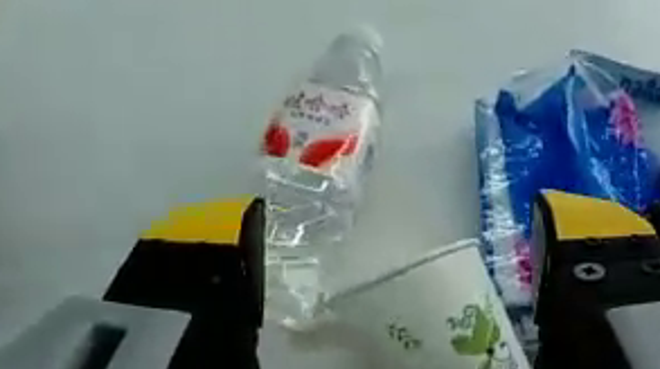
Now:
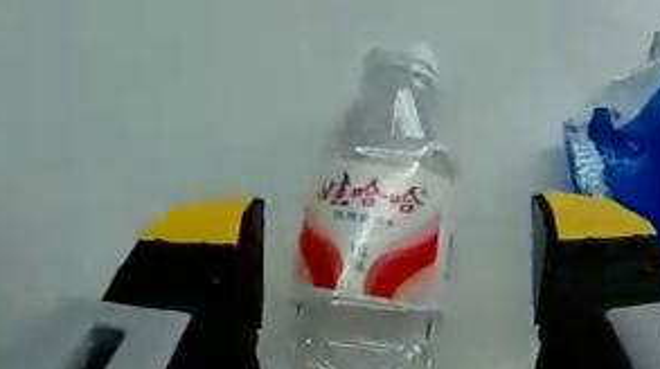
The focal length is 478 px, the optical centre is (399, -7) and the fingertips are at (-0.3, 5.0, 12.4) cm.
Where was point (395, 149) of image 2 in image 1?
[341, 83]
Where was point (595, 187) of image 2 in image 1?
[499, 156]
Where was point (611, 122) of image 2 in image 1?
[514, 104]
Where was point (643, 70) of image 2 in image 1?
[544, 69]
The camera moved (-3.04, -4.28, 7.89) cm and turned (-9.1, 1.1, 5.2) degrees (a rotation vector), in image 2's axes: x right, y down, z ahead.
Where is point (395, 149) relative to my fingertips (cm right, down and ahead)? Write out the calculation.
Match in image 1: (341, 83)
Lens distortion: small
Without the rotation = (341, 83) rotated by (9.1, -1.1, -5.2) degrees = (338, 11)
Shift in y = 11 - 149 = -138 px
Pixels from centre = 11 - (-7) = 18 px
Depth = (focal length · move down - pixels from centre · move ahead) / shift = (478 · (-4.28) - 18 · 7.89) / (-138) = (-2045.84 - 142.02) / (-138) = -2187.86 / (-138) = 15.9 cm
Right of the camera ≈ -0.1 cm
Down from the camera ≈ 5.4 cm
From the fingertips = (right, down, depth) - fingertips = (-0.1, 5.4, 15.9) - (-0.3, 5.0, 12.4) = (0.2, 0.4, 3.5) cm
Would closing now pinch that exact spot? no
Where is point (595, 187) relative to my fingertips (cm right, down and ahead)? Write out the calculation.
Match in image 1: (499, 156)
Lens distortion: too large to triangulate
Estimated depth ≈ 17.9 cm
Right of the camera ≈ 8.4 cm
Down from the camera ≈ 8.3 cm
From the fingertips = (right, down, depth) - fingertips = (8.4, 8.3, 17.9) - (-0.3, 5.0, 12.4) = (8.7, 3.3, 5.5) cm
Would closing now pinch that exact spot? no
